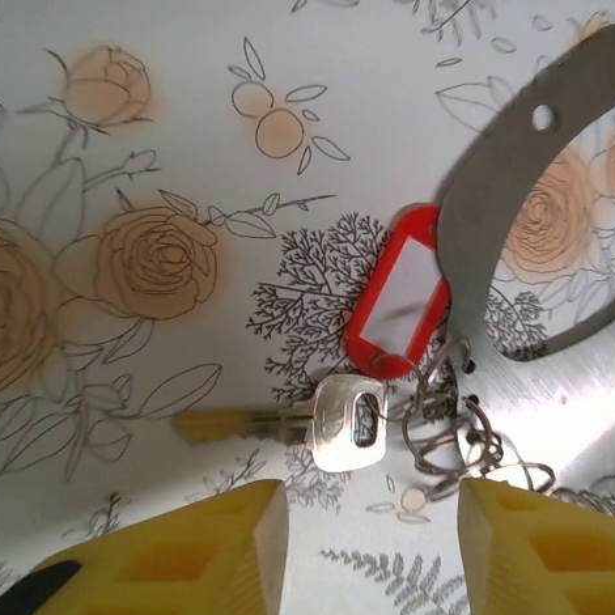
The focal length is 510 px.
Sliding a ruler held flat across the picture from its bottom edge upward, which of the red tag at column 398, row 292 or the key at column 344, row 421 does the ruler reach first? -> the key
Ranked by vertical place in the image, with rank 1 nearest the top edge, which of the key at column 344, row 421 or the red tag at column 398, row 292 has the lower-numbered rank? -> the red tag
